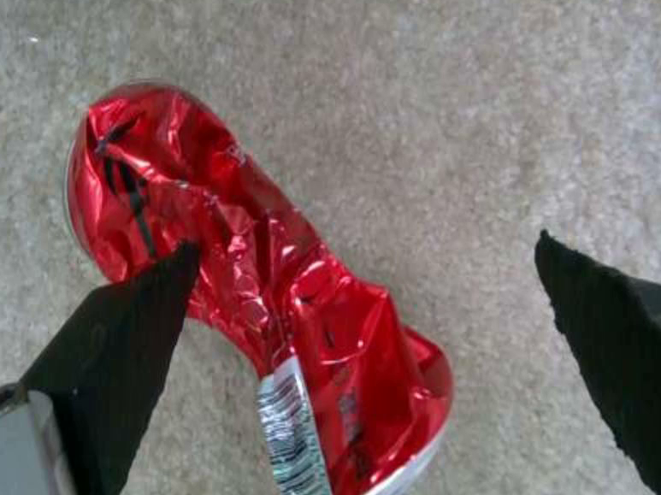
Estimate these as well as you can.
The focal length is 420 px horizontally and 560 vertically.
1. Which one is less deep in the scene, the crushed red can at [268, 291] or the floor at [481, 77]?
the crushed red can
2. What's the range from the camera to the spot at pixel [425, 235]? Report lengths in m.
approximately 0.160 m
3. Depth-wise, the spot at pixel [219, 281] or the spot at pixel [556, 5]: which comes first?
the spot at pixel [219, 281]
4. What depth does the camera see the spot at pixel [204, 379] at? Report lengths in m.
approximately 0.158 m
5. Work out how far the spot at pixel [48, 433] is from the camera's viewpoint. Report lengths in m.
approximately 0.067 m
